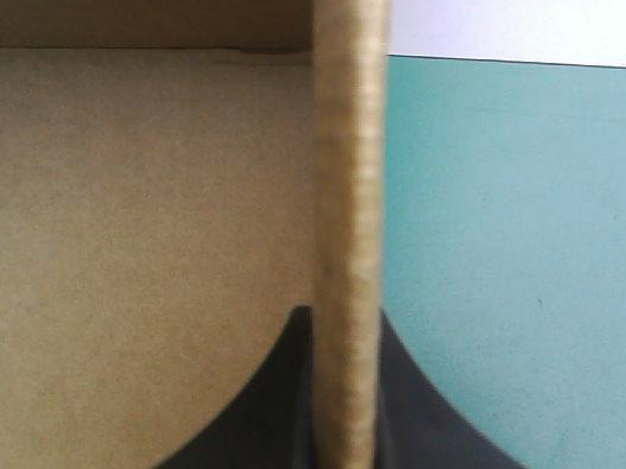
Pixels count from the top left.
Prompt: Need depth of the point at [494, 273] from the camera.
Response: 0.44 meters

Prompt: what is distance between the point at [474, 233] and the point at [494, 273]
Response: 0.04 meters

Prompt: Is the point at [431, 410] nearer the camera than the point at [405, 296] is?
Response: yep

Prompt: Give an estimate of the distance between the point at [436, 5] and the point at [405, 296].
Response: 0.27 meters

